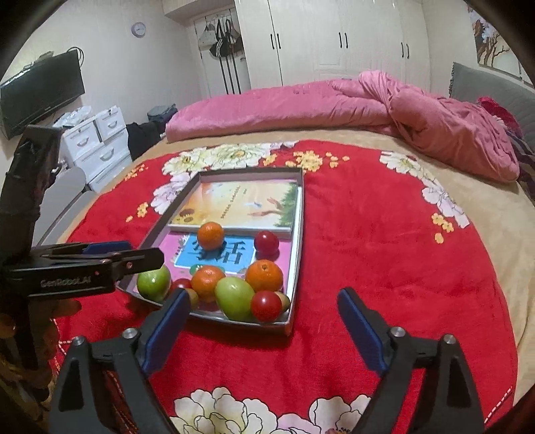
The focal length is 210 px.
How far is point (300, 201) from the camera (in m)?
0.327
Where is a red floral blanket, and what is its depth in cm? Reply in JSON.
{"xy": [385, 232], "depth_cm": 25.9}
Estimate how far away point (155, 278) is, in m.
0.216
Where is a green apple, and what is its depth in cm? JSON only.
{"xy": [234, 294], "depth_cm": 18.4}
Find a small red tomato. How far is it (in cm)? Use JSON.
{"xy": [266, 305], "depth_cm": 17.1}
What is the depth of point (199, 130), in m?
0.715
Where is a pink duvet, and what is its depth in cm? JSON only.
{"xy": [380, 98], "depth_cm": 59.3}
